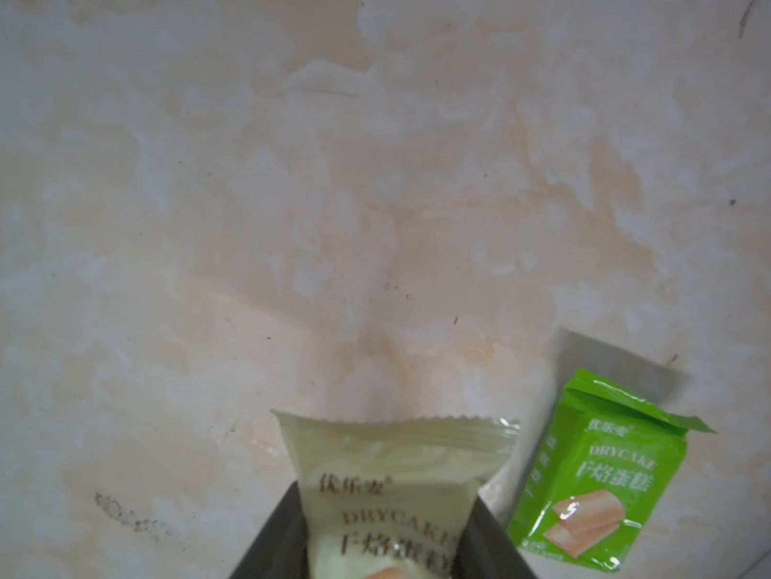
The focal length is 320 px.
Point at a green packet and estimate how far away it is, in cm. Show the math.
Location: (612, 451)
Edge pixels: (538, 452), (656, 502)
Apparent span = √((656 − 538)² + (502 − 452)²) = 128 px
True span ≈ 4.8 cm
Distance = focal length × true span / apparent span = 320 × 4.8 / 128 = 12.0 cm
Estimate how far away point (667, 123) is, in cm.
10.7
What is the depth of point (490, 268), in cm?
12.0
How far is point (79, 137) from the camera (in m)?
0.118
